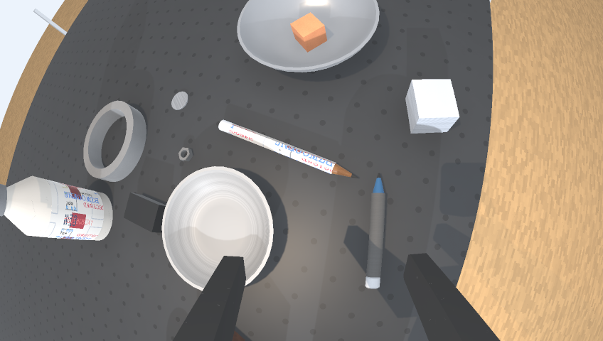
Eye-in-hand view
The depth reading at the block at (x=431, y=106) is 19.8 cm.
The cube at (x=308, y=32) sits 24.2 cm from the camera.
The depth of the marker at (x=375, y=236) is 20.8 cm.
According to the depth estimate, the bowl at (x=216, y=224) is 24.3 cm from the camera.
